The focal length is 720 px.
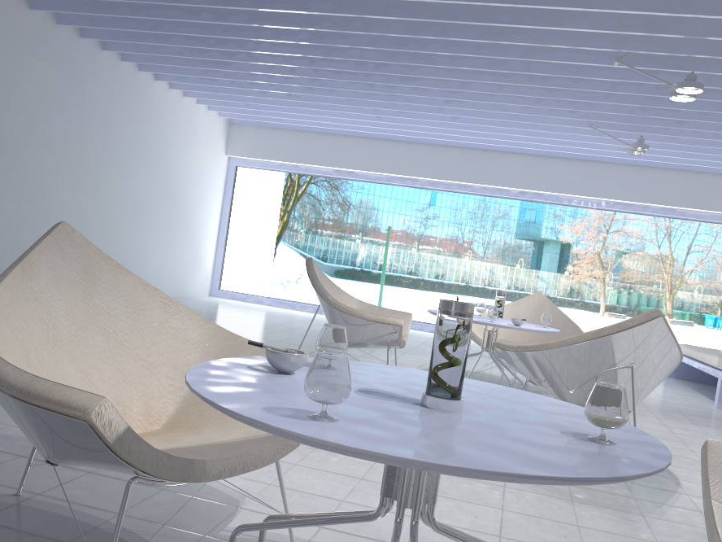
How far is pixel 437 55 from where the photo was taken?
5.94 metres

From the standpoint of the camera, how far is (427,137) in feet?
29.9

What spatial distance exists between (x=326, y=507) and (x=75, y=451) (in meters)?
1.02

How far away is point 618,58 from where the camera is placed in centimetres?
510

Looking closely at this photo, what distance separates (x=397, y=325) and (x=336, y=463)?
169cm

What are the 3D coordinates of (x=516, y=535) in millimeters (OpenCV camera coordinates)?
(482, 817, 2226)

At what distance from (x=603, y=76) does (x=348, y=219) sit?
6276 millimetres

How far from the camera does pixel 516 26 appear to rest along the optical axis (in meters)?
4.80

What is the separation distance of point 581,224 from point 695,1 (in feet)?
22.1

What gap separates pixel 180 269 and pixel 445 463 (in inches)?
345

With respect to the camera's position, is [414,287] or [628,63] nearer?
[628,63]

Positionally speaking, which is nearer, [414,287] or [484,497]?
[484,497]

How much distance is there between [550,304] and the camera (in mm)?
5662

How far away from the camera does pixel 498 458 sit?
937 mm

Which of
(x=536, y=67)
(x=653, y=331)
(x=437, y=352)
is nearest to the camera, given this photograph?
(x=437, y=352)

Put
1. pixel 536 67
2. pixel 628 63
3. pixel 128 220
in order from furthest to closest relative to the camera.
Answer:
pixel 128 220 → pixel 536 67 → pixel 628 63

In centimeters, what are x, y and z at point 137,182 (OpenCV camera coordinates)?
(-248, -98, 798)

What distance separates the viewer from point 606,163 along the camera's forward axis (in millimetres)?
9012

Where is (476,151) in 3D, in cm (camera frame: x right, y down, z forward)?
(149, -153, 936)

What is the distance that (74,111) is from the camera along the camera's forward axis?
6.73 metres

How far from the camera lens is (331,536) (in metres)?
1.99

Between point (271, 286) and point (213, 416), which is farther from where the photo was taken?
point (271, 286)

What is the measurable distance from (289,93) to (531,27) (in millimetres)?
3495
